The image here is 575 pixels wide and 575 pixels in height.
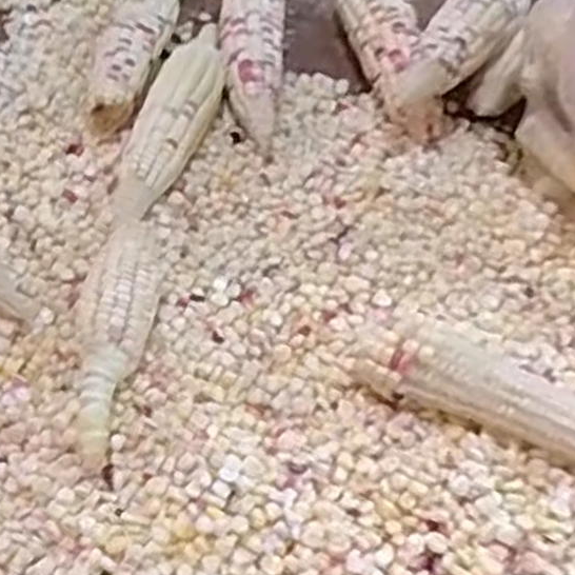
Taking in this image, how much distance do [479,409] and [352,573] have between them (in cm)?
11.0

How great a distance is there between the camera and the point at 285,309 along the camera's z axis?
505 mm

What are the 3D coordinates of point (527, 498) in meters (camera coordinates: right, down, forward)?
(0.120, 0.110, 0.434)

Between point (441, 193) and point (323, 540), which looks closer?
point (323, 540)

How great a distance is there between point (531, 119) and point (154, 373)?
317mm

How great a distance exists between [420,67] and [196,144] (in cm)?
15.6

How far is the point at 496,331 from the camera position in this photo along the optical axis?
512mm

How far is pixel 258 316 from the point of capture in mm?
503

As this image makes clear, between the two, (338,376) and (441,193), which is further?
(441,193)

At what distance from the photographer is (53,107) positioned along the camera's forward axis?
57.4 centimetres

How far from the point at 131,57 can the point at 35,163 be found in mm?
106

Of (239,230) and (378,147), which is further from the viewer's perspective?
(378,147)

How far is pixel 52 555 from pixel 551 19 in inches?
17.97

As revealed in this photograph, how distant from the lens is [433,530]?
42.3 cm

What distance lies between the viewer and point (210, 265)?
0.523 m

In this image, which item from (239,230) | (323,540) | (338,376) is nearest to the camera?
(323,540)

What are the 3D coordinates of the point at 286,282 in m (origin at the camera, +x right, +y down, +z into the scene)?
(-0.002, -0.002, 0.516)

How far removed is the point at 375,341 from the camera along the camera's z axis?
44.6 centimetres

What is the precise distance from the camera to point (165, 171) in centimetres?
52.5

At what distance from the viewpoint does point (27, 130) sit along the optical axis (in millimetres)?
557

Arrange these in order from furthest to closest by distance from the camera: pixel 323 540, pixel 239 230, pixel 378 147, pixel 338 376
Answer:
pixel 378 147 > pixel 239 230 > pixel 338 376 > pixel 323 540

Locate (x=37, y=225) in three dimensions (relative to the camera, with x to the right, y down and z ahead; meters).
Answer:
(-0.161, -0.040, 0.508)

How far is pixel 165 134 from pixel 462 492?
28.3 centimetres
